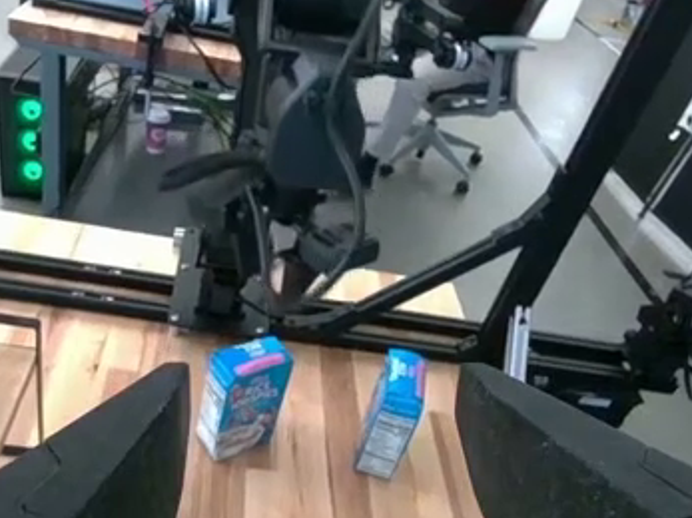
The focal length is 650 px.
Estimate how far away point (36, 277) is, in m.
0.828
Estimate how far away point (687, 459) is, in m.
2.100
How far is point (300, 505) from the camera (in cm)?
65.4
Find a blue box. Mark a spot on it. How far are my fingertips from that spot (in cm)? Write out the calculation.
Where the fingertips would meet: pixel (333, 395), depth: about 11.0 cm
Blue box: pixel (395, 409), depth: about 63.8 cm
Ahead = object depth - fingertip depth = 63.8 - 11.0 = 52.8 cm
Right of the fingertips: about 11.1 cm
Down from the fingertips: about 10.7 cm
Total distance = sqrt(ahead^2 + right^2 + down^2) = sqrt(52.8^2 + 11.1^2 + 10.7^2) = 55.0 cm
